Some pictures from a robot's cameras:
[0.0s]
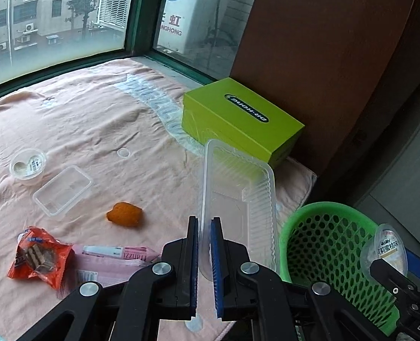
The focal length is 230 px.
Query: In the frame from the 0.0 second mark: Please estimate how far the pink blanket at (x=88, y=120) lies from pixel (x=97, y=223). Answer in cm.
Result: 25.2 cm
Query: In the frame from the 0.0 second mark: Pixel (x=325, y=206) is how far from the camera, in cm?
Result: 38.4 cm
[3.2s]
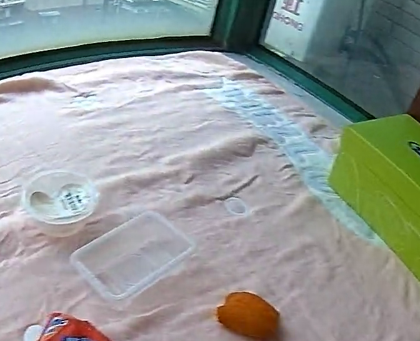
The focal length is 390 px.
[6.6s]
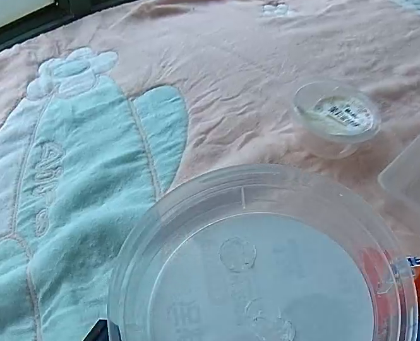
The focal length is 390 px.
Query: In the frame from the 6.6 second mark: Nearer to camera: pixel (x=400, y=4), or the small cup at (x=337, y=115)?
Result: the small cup at (x=337, y=115)
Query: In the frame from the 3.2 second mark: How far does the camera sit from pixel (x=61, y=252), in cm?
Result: 29.8 cm
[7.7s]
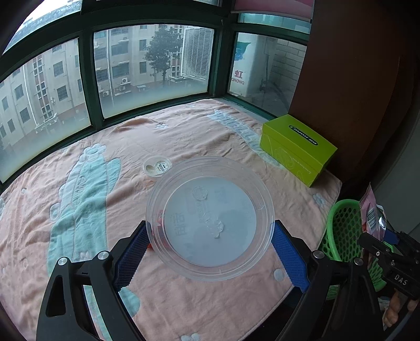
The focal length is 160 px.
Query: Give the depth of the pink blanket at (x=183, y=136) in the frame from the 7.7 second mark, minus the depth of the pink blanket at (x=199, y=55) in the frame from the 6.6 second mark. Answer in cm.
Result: 11.2 cm
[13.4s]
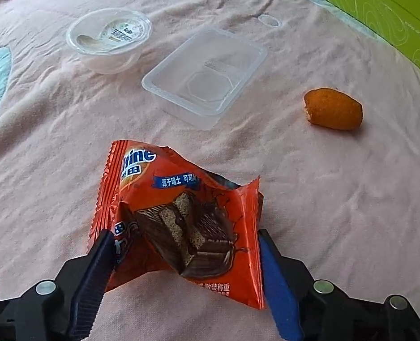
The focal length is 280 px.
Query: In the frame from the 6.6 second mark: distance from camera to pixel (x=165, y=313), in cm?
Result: 11.5 cm
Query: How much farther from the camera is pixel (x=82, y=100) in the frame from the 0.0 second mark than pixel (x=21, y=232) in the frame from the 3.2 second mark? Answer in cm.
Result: 17.9 cm
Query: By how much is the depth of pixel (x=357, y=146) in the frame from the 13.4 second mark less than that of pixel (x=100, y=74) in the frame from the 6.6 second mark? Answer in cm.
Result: 18.3 cm
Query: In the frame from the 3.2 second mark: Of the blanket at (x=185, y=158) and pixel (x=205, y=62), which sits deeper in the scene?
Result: pixel (x=205, y=62)
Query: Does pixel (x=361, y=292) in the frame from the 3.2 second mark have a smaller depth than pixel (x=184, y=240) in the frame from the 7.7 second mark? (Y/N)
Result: N
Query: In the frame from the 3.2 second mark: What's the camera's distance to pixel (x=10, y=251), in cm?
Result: 28.7 cm
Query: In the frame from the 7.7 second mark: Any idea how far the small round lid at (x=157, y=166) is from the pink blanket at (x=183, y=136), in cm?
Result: 17.5 cm
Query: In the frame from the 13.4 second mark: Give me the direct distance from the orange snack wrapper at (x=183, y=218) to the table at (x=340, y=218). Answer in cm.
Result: 10.7 cm
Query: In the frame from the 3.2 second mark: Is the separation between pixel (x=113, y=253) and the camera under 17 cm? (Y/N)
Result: N
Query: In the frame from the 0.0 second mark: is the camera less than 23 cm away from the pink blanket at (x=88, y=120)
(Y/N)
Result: N
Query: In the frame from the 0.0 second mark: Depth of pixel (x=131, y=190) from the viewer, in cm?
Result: 34.7 cm
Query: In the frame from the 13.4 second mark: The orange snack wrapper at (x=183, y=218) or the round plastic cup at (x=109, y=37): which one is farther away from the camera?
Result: the round plastic cup
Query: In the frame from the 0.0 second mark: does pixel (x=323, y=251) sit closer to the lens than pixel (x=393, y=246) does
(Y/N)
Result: N
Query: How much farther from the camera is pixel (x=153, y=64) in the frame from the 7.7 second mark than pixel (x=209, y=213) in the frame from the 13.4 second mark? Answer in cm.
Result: 40.0 cm
